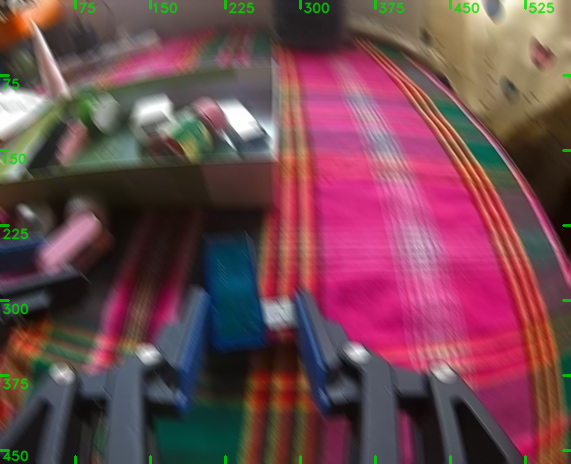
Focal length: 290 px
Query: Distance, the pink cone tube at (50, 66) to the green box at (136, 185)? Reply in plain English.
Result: The Euclidean distance from the pink cone tube at (50, 66) to the green box at (136, 185) measures 34.4 cm.
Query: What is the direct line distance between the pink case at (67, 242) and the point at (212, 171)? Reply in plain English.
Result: Measured point to point, the pink case at (67, 242) and the point at (212, 171) are 8.9 cm apart.
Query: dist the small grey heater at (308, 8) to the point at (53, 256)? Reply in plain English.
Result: The 3D distance between the small grey heater at (308, 8) and the point at (53, 256) comes to 41.1 cm.
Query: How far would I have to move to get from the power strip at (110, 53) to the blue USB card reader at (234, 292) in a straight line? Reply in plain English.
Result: The real-world distance between the power strip at (110, 53) and the blue USB card reader at (234, 292) is approximately 54.7 cm.
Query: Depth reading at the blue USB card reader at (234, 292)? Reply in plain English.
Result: From the viewpoint of this photo, the blue USB card reader at (234, 292) is 11.7 cm away.
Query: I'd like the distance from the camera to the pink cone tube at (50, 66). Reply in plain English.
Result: The distance from the camera to the pink cone tube at (50, 66) is 26.8 cm.
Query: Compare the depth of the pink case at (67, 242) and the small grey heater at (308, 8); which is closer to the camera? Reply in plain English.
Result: Between the pink case at (67, 242) and the small grey heater at (308, 8), the one more in the foreground is the pink case.
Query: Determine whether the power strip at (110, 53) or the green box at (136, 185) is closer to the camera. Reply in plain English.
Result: Out of the power strip at (110, 53) and the green box at (136, 185), closest to the camera is the green box.
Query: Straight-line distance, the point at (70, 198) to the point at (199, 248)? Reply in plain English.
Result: The actual distance between the point at (70, 198) and the point at (199, 248) is close to 9.2 cm.
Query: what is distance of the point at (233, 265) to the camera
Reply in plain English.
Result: The depth of the point at (233, 265) is 12.7 cm.
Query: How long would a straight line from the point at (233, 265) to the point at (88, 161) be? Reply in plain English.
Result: The distance separating the point at (233, 265) and the point at (88, 161) is roughly 17.6 cm.
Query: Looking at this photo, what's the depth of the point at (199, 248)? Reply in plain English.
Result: The distance between the lens and the point at (199, 248) is 15.0 cm.
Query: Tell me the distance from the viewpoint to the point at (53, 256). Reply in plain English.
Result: The scene depth at the point at (53, 256) is 11.9 cm.
